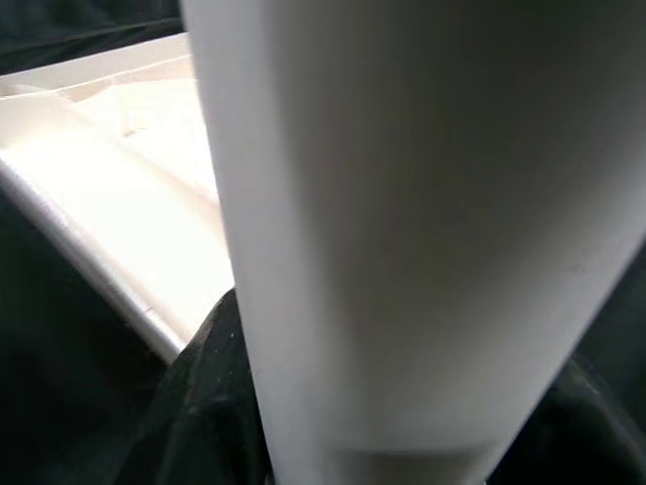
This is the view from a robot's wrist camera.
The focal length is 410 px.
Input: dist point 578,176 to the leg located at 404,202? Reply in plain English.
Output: The leg located at 404,202 lies at a distance from point 578,176 of about 2 cm.
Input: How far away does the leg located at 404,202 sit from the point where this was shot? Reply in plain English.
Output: Measured from the camera, the leg located at 404,202 is 5 cm away.
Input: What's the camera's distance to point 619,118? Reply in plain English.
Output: From where the picture was taken, point 619,118 is about 4 cm away.
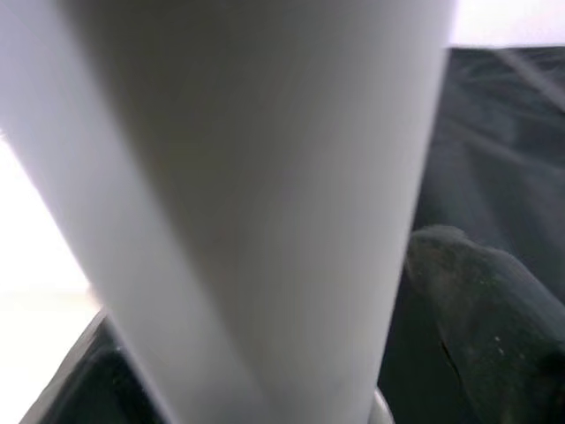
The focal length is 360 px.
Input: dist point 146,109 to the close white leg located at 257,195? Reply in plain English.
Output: The close white leg located at 257,195 lies at a distance from point 146,109 of about 3 cm.
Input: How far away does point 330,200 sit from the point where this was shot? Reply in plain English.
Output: Measured from the camera, point 330,200 is 7 cm away.
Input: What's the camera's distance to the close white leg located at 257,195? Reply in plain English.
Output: From where the picture was taken, the close white leg located at 257,195 is about 6 cm away.
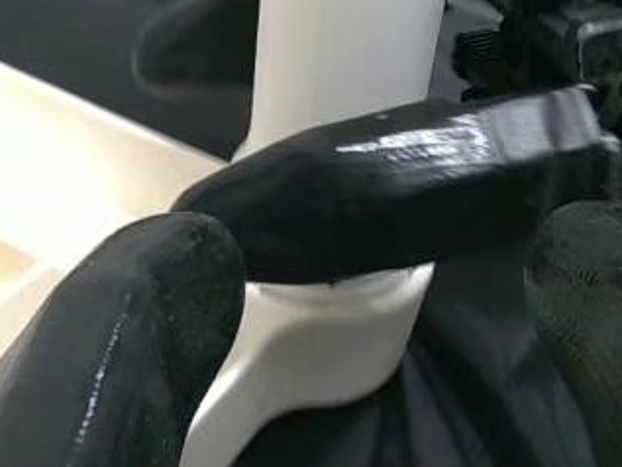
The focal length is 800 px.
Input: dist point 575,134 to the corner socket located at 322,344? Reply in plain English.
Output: The corner socket located at 322,344 lies at a distance from point 575,134 of about 8 cm.
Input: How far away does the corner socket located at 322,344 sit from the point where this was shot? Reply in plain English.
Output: Measured from the camera, the corner socket located at 322,344 is 18 cm away.
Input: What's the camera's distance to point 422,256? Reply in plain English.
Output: From where the picture was taken, point 422,256 is about 11 cm away.
